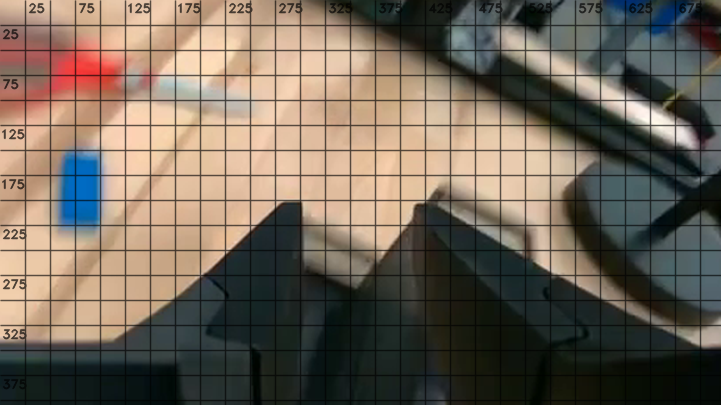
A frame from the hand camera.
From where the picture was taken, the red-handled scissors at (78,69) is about 0.365 meters away.
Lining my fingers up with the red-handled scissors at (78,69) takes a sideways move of 0.154 meters left.
